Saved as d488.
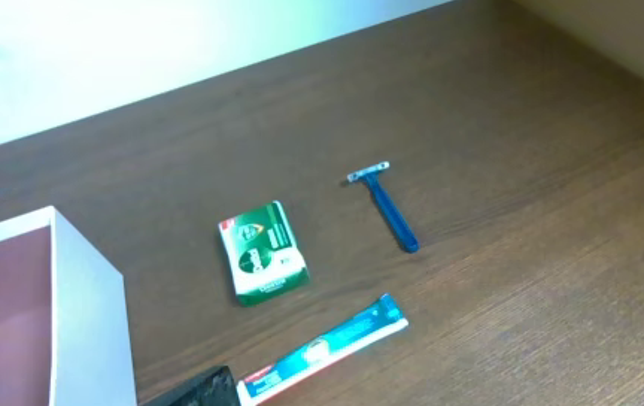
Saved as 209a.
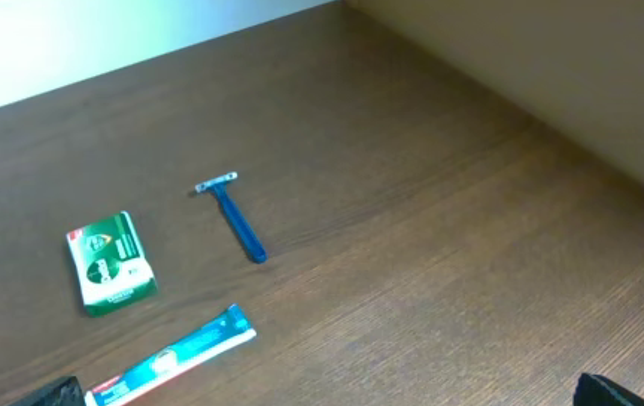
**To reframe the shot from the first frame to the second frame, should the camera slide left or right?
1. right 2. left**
1

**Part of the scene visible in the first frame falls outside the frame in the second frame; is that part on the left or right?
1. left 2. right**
1

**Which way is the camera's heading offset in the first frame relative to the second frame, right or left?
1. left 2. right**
1

